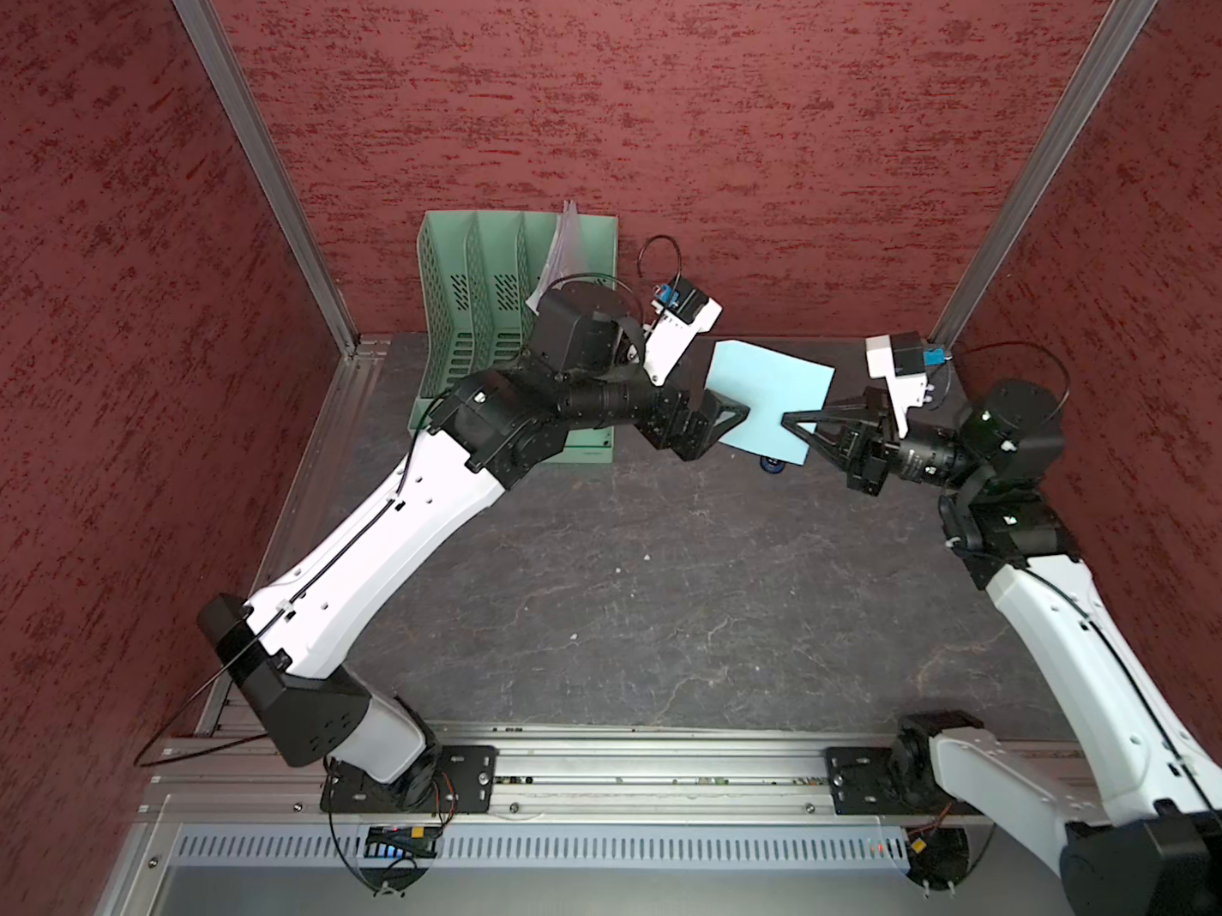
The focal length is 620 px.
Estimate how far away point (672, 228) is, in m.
1.068
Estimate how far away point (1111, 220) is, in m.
0.851
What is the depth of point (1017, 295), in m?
1.045
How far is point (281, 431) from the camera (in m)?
1.038
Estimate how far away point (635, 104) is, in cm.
90.6
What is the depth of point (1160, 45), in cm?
77.4
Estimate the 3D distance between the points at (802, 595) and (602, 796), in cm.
38.2
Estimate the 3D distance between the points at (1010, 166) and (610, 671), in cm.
97.9
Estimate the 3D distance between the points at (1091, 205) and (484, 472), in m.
0.947
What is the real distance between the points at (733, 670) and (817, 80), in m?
0.829
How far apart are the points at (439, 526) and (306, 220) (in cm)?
82.6
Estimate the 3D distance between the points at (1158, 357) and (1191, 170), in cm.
22.1
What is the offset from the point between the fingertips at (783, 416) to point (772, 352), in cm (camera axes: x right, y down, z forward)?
-1.7, -6.4, -2.3
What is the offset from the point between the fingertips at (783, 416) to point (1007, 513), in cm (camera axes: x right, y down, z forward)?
16.9, 8.1, -9.1
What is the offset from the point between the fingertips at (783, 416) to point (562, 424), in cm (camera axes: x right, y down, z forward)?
-21.1, 0.1, -14.9
